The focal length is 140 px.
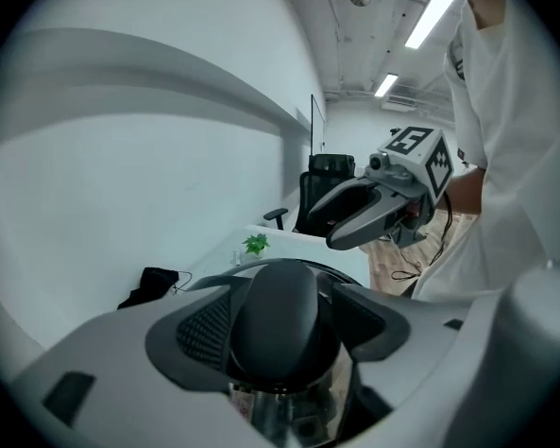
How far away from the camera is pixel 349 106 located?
345.6 cm

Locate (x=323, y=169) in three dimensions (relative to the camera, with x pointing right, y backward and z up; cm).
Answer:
(37.0, -113.2, 46.2)

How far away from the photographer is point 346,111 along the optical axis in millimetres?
3542

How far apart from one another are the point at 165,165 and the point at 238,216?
505 millimetres

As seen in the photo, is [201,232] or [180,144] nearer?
[180,144]

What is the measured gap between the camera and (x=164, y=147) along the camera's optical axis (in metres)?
0.372

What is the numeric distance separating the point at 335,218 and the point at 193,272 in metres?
0.537

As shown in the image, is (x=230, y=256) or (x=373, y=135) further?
(x=373, y=135)

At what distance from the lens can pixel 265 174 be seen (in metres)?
1.102

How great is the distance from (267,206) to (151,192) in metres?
0.915

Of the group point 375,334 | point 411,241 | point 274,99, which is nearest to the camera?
point 375,334

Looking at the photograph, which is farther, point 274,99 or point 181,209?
point 274,99

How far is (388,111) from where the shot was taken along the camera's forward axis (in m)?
2.964

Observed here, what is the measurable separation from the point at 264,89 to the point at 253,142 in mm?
347

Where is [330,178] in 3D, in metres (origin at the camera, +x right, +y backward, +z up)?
(0.425, -1.111, 0.381)

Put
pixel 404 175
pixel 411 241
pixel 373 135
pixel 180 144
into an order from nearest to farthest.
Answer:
1. pixel 404 175
2. pixel 411 241
3. pixel 180 144
4. pixel 373 135

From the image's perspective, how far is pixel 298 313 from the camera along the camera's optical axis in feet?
0.248

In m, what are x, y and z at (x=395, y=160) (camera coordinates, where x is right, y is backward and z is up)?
(0.146, -0.140, 0.080)

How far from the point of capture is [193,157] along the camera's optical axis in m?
0.491

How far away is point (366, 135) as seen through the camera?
3429mm

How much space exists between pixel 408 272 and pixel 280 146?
2055 millimetres

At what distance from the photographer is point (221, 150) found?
0.626m

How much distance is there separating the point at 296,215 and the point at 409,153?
80.84 inches
